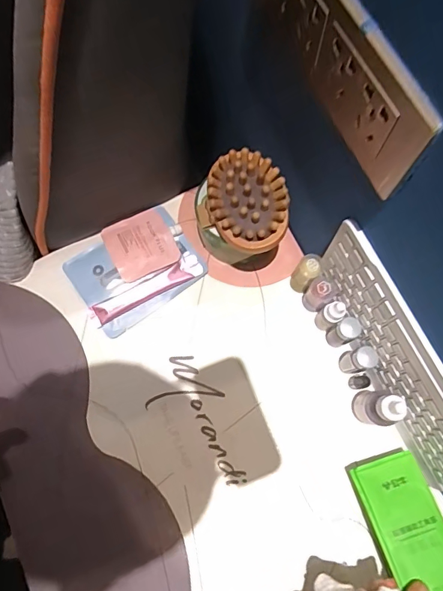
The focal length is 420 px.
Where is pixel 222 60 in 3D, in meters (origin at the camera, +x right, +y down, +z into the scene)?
(0.001, -0.236, 0.423)

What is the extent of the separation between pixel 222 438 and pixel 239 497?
0.059 meters

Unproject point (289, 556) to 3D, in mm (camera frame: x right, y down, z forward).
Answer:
(66, 254, 411)

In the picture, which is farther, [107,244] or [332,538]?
[107,244]

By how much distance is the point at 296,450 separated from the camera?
17.33 inches

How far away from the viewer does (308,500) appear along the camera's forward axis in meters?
0.426

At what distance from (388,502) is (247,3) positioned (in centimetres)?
46.6

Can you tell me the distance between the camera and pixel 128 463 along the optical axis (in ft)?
1.436

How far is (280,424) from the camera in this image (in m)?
0.446

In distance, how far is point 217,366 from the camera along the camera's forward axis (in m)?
0.461

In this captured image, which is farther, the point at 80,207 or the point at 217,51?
the point at 80,207

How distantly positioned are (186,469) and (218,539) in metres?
0.072

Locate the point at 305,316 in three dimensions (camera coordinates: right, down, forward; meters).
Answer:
(0.094, 0.024, 0.474)

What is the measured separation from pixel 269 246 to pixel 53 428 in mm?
296

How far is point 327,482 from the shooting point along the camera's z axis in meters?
0.433

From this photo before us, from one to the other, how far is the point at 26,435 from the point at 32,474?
0.131 ft

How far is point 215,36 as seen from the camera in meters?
0.389

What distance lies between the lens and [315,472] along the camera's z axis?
436 millimetres

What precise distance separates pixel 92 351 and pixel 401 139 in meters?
0.450

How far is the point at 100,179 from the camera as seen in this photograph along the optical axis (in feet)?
1.492
